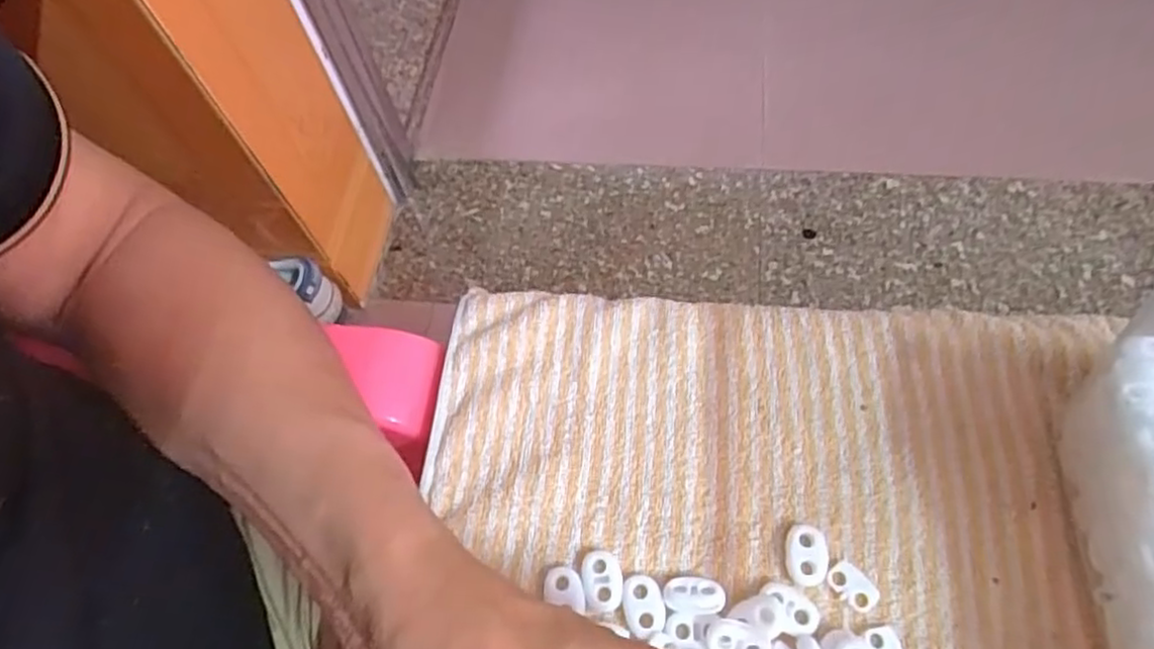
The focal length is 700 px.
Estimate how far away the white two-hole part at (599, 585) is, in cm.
27.1
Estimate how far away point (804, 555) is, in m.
0.265
